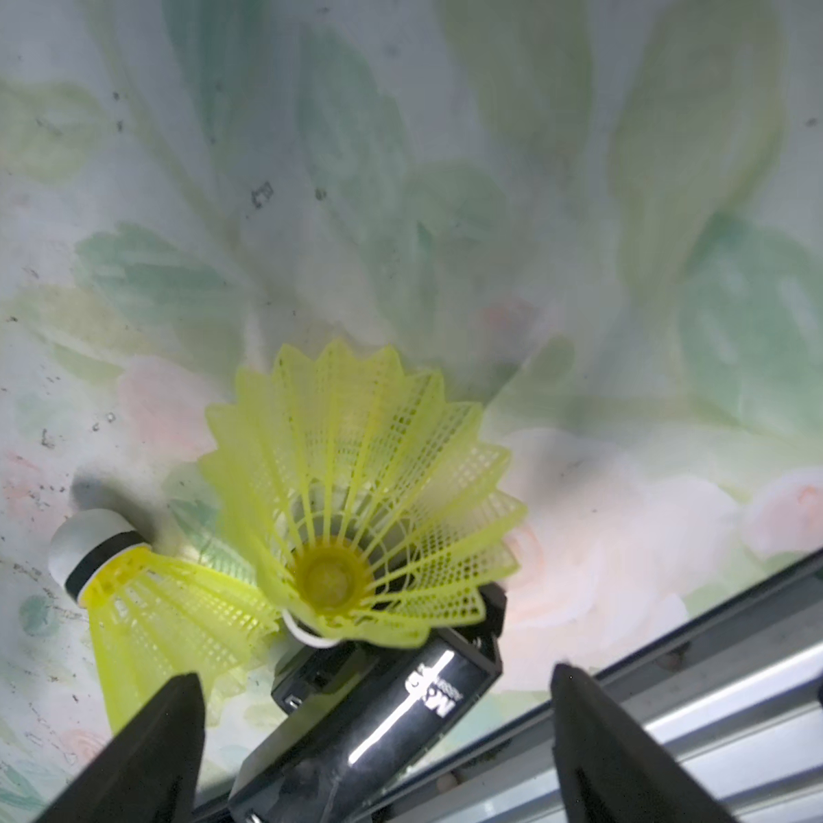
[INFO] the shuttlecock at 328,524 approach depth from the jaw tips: 3.6 cm
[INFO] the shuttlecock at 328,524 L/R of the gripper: left
